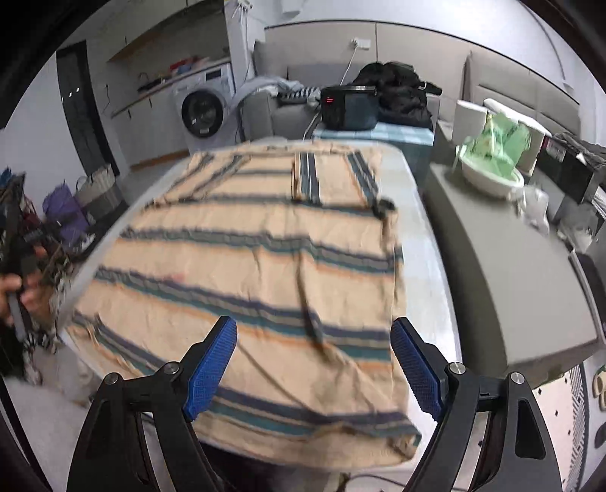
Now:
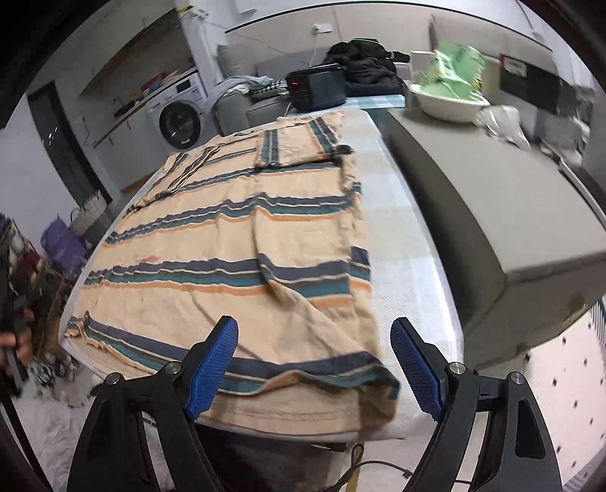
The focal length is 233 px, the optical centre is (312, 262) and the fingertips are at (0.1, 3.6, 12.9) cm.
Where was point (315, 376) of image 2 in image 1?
[358, 428]
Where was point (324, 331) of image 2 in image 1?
[367, 391]
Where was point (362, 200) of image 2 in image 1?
[403, 267]
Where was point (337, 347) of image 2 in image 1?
[377, 405]
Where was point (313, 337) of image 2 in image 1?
[359, 396]
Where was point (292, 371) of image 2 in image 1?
[340, 423]
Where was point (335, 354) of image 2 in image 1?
[375, 411]
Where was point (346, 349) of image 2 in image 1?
[384, 407]
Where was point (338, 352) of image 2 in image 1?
[377, 409]
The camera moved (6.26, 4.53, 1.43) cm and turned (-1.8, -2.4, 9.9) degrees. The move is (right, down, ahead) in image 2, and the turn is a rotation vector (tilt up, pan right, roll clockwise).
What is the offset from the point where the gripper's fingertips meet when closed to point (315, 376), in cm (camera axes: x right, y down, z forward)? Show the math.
Match in image 1: (358, 428)
Lens distortion: too large to triangulate
Depth ≈ 13.5 cm
Right of the camera ≈ 0.2 cm
Down from the camera ≈ 7.2 cm
Offset = (right, down, depth) - fingertips = (0.2, 7.2, 13.5) - (0.1, 3.6, 12.9) = (0.1, 3.6, 0.6) cm
Between the fingers? no
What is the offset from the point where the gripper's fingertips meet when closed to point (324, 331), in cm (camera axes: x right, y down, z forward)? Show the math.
Match in image 1: (367, 391)
Lens distortion: too large to triangulate
Depth ≈ 15.8 cm
Right of the camera = (x - centre x) × depth / focal length = (324 - 312) × 15.8 / 233 = 0.8 cm
Down from the camera = (y - centre y) × depth / focal length = (331 - 262) × 15.8 / 233 = 4.7 cm
Offset = (right, down, depth) - fingertips = (0.8, 4.7, 15.8) - (0.1, 3.6, 12.9) = (0.7, 1.1, 2.9) cm
Between the fingers? no
